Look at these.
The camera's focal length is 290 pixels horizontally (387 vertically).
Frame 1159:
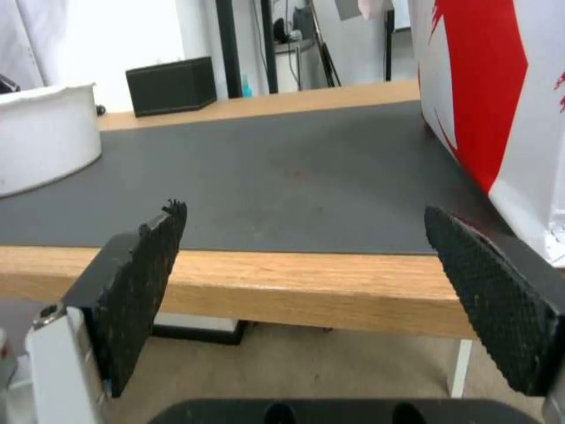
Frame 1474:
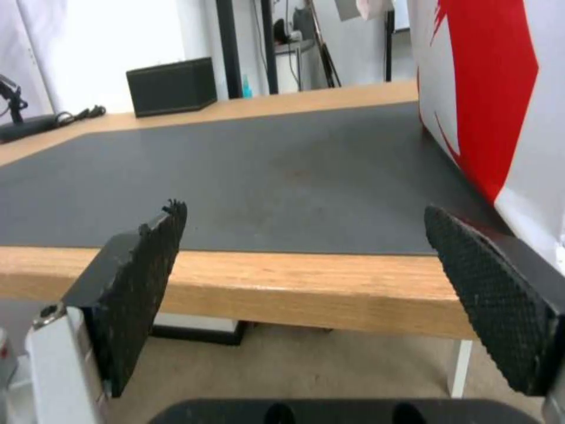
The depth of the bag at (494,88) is 18 centimeters.
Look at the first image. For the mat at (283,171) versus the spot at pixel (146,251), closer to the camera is the spot at pixel (146,251).
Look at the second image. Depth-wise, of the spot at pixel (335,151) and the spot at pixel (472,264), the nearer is the spot at pixel (472,264).
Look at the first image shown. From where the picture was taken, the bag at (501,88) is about 17 centimeters away.
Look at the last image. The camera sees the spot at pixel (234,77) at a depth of 100 centimeters.
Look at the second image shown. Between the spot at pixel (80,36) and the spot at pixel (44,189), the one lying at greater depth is the spot at pixel (80,36).
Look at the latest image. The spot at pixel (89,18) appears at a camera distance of 89 centimeters.
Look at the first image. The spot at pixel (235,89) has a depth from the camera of 101 centimeters.
